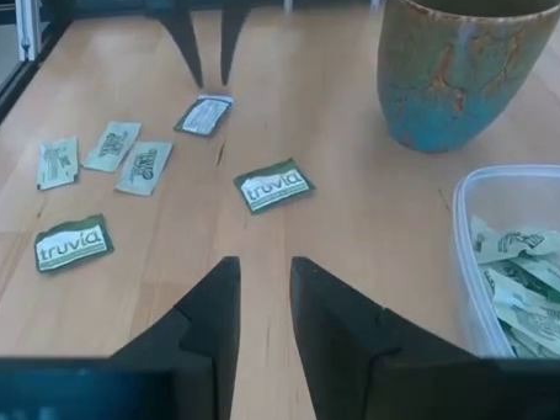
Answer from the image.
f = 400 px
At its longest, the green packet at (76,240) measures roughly 5.0 cm.
